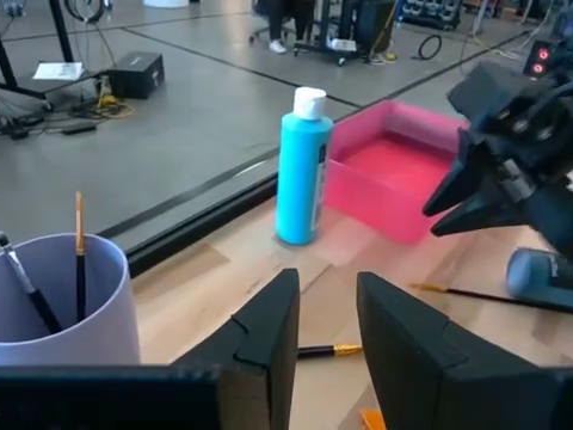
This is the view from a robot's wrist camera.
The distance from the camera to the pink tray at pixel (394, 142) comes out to 650 mm.
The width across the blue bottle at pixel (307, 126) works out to 44 mm.
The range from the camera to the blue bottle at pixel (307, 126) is 353 mm.
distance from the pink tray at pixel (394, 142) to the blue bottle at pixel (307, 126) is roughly 339 mm
